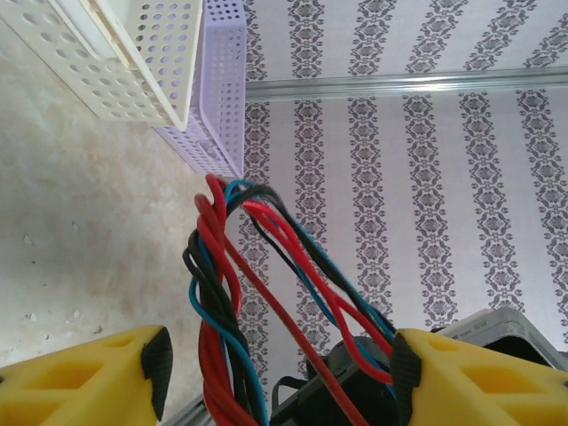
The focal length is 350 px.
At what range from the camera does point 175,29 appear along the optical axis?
0.367 m

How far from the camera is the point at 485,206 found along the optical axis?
0.780 m

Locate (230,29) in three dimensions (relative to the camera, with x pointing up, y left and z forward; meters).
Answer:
(0.366, 0.094, 0.682)

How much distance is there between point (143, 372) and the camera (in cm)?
7.8

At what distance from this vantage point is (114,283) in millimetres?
352

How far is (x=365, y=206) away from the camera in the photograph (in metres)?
0.803

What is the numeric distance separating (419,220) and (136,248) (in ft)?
2.025

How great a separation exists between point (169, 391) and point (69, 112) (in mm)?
382

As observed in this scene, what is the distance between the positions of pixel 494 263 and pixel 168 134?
710 millimetres

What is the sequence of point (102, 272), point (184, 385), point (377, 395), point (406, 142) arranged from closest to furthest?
point (377, 395)
point (102, 272)
point (184, 385)
point (406, 142)

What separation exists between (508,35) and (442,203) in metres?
0.375

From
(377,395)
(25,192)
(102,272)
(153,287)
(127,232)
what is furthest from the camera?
(153,287)

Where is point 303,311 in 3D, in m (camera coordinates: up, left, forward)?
(-0.206, -0.054, 0.755)

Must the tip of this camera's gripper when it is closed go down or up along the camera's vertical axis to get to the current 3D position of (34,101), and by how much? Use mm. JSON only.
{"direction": "up", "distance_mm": 117}

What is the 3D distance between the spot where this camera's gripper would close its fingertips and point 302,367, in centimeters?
69.5

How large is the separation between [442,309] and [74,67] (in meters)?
0.755

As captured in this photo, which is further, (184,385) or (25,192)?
(184,385)

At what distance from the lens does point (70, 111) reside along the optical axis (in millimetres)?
289

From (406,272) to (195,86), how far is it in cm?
58.9

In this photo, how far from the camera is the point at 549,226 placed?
759 mm

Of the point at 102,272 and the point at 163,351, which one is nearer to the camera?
the point at 163,351

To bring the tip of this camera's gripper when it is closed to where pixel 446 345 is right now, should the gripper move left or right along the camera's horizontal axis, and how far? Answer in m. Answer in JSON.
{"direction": "right", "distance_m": 0.038}

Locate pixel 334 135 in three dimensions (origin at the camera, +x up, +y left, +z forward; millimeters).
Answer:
(197, -137, 854)

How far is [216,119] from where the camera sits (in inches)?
25.29

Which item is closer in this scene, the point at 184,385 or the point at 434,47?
the point at 184,385

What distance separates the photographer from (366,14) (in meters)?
0.677

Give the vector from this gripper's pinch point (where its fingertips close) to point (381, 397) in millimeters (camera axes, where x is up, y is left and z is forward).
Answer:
(-52, -48, 70)
